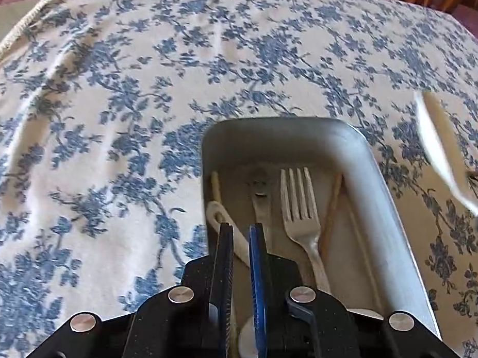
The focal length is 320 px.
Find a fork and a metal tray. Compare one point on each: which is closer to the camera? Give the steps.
Fork: at (300, 218), depth ≈ 23.1 cm
Metal tray: at (372, 270), depth ≈ 20.9 cm
Depths: 20.9 < 23.1
Answer: metal tray
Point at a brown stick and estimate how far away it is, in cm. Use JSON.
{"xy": [338, 181], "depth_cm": 25.7}
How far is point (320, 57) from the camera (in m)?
0.397
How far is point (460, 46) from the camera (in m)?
0.516
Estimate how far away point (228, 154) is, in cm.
24.5
